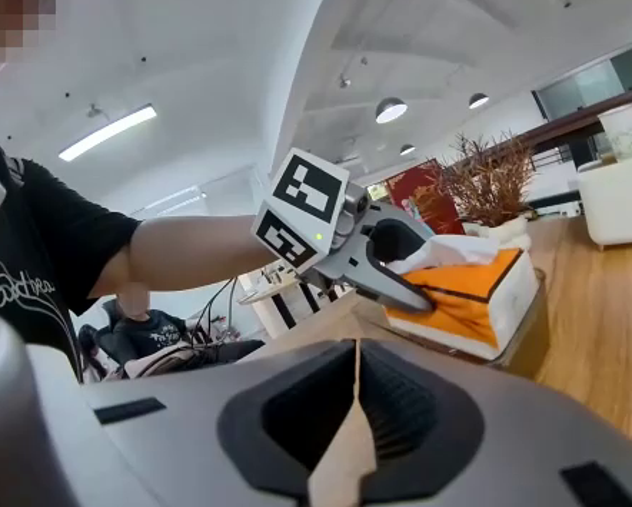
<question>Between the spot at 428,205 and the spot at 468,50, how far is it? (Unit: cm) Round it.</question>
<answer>559 cm</answer>
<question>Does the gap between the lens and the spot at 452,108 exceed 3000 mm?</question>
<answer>yes</answer>
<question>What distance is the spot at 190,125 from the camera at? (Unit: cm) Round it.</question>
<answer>296 cm</answer>
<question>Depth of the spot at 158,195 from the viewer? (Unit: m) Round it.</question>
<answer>2.95 m</answer>
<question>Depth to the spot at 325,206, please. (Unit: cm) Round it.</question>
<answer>18 cm</answer>
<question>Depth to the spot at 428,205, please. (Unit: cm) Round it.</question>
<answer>58 cm</answer>
